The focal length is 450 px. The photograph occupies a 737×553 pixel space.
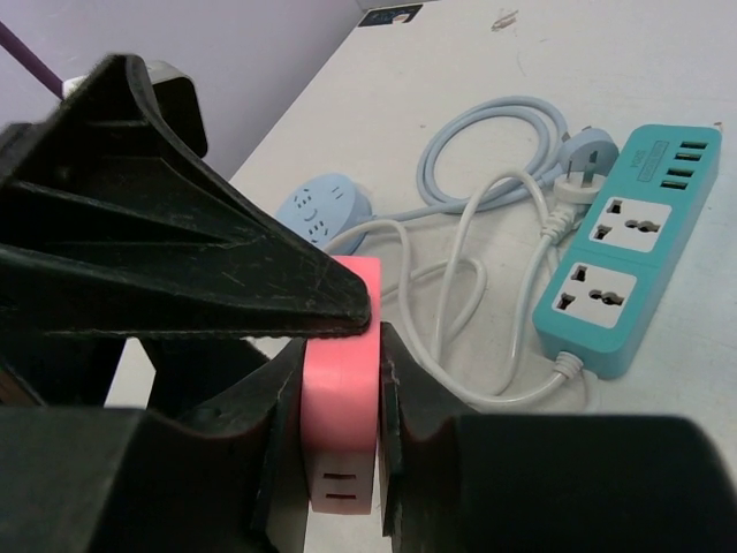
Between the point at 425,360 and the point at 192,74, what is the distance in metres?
0.52

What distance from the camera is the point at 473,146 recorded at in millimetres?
405

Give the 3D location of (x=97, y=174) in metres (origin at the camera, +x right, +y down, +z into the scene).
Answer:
(-0.072, -0.029, 0.118)

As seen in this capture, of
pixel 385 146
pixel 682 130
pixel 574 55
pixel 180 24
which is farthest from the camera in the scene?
pixel 180 24

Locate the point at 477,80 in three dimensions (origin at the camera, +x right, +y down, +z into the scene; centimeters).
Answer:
(11.0, -20.5, 45.3)

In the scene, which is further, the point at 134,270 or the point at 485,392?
the point at 485,392

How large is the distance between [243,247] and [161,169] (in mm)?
39

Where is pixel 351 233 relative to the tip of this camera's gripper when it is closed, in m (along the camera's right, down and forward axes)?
(-0.008, -0.059, 0.236)

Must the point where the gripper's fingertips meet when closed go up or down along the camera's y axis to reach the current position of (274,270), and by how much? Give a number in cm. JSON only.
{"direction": "up", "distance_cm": 2.0}

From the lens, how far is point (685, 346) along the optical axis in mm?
240

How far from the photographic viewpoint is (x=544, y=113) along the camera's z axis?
1.251ft

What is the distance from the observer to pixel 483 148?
0.40m

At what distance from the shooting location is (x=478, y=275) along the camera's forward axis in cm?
32.6

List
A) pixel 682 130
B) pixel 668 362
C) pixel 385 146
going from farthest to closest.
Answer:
pixel 385 146 → pixel 682 130 → pixel 668 362

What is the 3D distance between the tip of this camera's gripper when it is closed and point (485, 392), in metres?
0.16

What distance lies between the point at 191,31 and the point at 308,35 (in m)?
0.18

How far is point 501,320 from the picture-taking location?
0.30m

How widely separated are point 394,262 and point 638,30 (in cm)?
28.4

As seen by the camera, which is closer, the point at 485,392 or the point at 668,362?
the point at 668,362

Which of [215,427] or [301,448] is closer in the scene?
[215,427]

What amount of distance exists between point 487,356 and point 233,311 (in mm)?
231

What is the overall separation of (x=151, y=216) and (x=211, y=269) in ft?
0.07

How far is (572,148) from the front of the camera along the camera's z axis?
305 mm

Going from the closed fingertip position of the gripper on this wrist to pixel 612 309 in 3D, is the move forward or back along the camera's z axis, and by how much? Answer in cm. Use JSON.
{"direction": "forward", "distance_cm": 8.5}

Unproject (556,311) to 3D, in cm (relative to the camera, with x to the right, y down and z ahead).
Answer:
(10.3, 1.6, 24.7)

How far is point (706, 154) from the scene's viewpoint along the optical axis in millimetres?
256

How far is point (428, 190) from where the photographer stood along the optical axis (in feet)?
1.31
